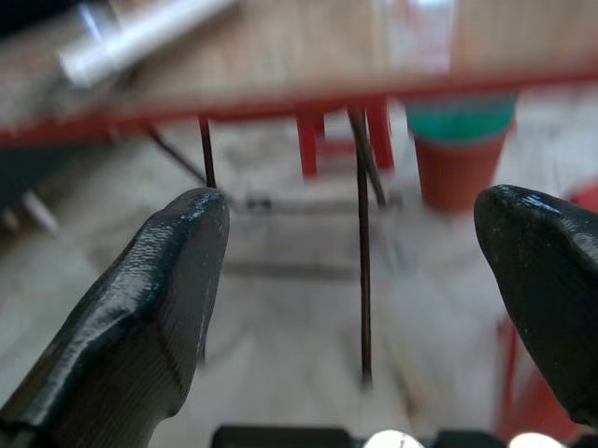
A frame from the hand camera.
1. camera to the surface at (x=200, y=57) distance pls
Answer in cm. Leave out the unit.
32.9
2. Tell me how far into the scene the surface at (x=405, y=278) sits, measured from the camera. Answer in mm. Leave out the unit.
970
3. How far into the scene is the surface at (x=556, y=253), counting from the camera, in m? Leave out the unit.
0.068
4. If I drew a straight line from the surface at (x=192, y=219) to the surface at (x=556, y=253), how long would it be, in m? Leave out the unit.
0.068
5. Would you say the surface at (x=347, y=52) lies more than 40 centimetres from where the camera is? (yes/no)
no
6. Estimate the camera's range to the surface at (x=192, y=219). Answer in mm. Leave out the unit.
74
